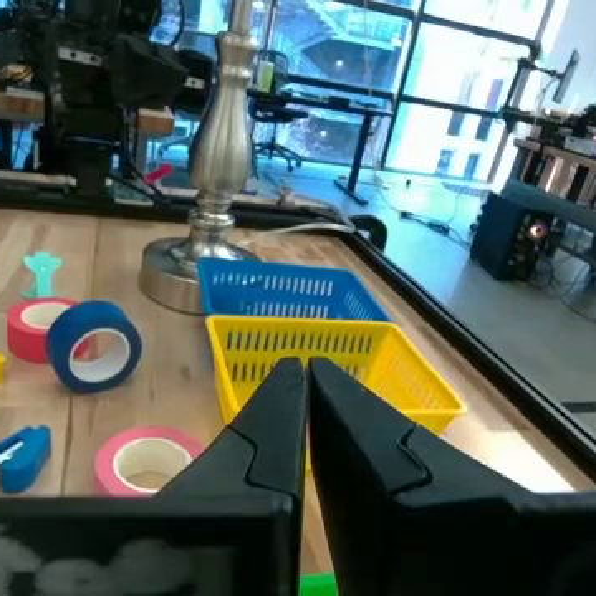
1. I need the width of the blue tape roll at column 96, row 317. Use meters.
0.057 m
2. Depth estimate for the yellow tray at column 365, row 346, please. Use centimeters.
42.7 cm
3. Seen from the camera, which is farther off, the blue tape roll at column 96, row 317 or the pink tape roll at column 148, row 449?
the blue tape roll
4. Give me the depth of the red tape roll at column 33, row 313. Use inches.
16.7 in
